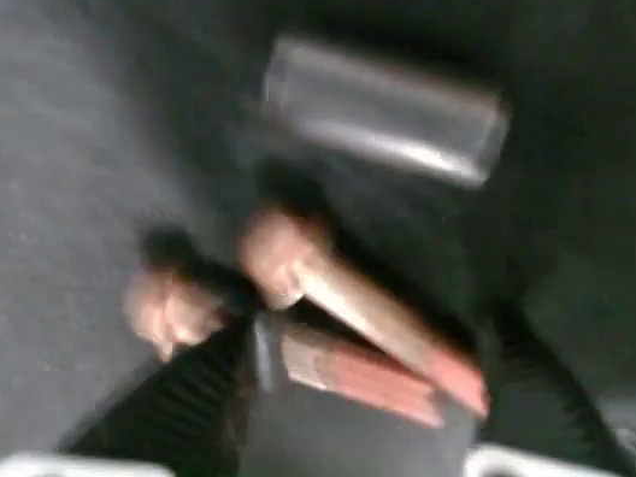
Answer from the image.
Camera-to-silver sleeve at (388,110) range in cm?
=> approximately 8.2cm
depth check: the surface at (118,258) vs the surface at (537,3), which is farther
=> the surface at (118,258)
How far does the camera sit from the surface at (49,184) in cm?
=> approximately 12.3cm
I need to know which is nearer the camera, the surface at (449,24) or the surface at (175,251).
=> the surface at (449,24)
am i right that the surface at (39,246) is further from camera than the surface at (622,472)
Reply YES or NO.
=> YES
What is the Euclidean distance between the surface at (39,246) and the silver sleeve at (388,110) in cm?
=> approximately 9.9cm
